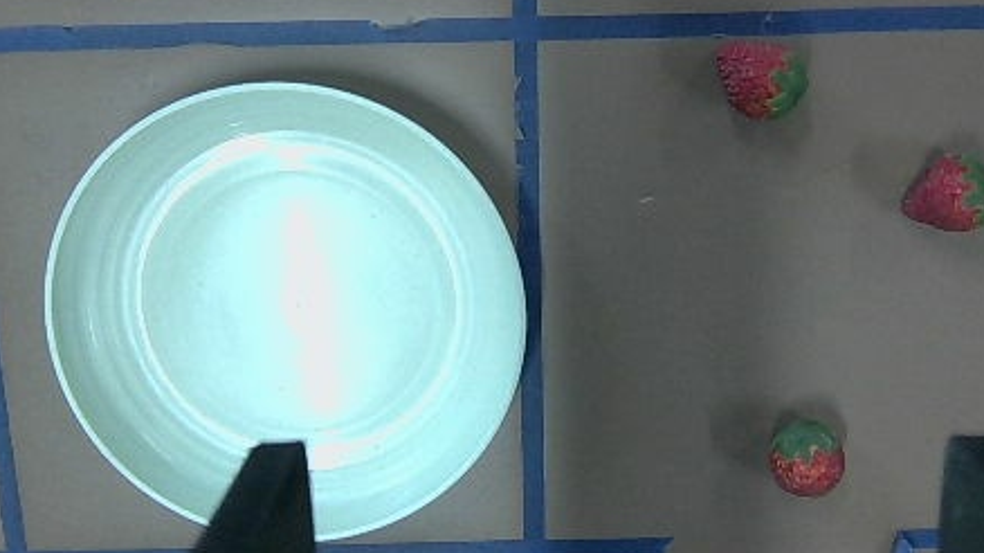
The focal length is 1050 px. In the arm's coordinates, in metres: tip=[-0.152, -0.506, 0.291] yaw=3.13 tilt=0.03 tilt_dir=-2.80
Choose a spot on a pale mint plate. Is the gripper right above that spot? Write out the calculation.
Pale mint plate: pixel (284, 264)
Where the gripper would land: (571, 172)
Error right in the image ~ -0.124 m
Error up in the image ~ -0.035 m
Image right, in the arm's axes = (cos(yaw), sin(yaw)) = (cos(3.13), sin(3.13)) = (-1.000, 0.012)
Image up, in the arm's axes = (-sin(yaw), cos(yaw)) = (-0.012, -1.000)
Move = error right * image right + error up * image up = -0.124 * (-1.000, 0.012) + (-0.035) * (-0.012, -1.000) = (0.124, 0.034) m
Target = tip + move = (-0.152, -0.506) + (0.124, 0.034) = (-0.028, -0.472) m
Distance to move = sqrt(0.124**2 + 0.034**2) = 0.129 m
Lined up (within 0.02 m)? 0.129 >= 0.02, so no
